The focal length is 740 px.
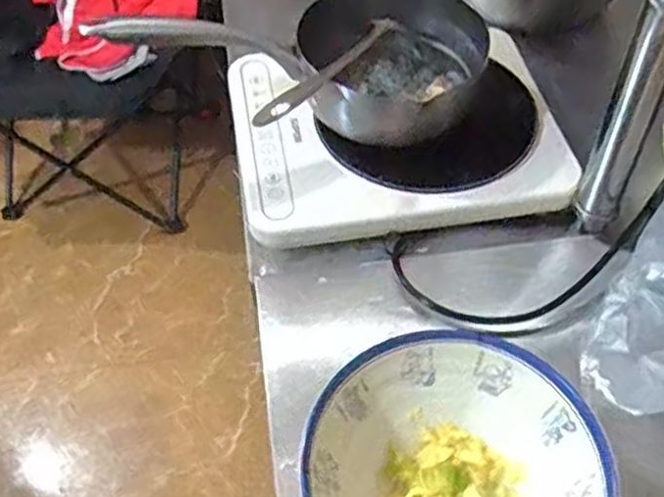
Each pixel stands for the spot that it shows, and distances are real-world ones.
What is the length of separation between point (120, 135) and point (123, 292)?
36.4cm

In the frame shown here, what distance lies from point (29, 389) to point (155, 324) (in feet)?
0.818

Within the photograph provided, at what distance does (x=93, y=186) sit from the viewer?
5.221 ft

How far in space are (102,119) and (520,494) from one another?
1275mm

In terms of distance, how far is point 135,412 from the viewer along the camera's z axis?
133.2 centimetres

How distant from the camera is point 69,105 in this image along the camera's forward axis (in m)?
1.531

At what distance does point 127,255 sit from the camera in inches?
58.93

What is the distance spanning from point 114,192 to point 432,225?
42.65 inches

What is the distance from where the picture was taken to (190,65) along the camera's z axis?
1.557m

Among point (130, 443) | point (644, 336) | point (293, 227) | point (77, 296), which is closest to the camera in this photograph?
point (644, 336)

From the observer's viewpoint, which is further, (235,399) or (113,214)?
(113,214)

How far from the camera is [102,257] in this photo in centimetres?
149.5

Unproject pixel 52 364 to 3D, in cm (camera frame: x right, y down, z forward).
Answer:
(-51.7, 21.4, 136.3)

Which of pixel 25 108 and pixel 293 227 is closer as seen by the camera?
pixel 293 227

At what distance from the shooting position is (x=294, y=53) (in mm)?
692

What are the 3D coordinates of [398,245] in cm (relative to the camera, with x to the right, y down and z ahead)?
(6.0, -0.3, 66.8)

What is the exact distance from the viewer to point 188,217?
1.576 metres

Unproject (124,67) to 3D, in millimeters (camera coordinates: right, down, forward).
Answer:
(-415, -362, 1470)

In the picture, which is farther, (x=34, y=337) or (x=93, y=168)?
(x=93, y=168)

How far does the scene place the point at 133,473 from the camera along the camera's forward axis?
1.274m

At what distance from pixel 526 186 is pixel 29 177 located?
1202mm

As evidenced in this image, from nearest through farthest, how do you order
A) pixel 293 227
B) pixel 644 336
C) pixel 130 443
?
1. pixel 644 336
2. pixel 293 227
3. pixel 130 443

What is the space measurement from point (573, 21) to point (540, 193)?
1.001 ft
